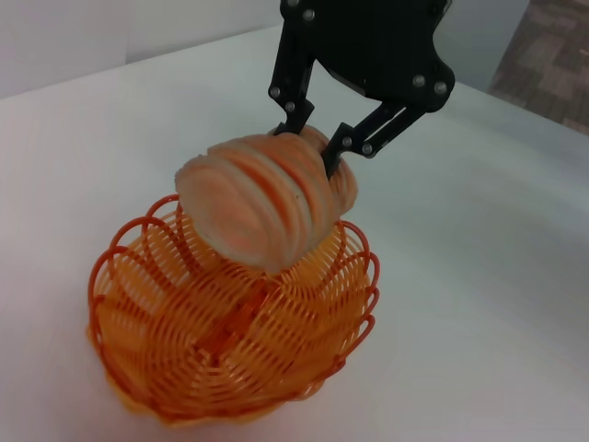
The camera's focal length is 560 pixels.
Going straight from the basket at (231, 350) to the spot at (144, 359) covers 4.4 centimetres.
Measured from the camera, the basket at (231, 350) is 28.6 centimetres away.
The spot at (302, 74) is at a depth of 22.5 centimetres.
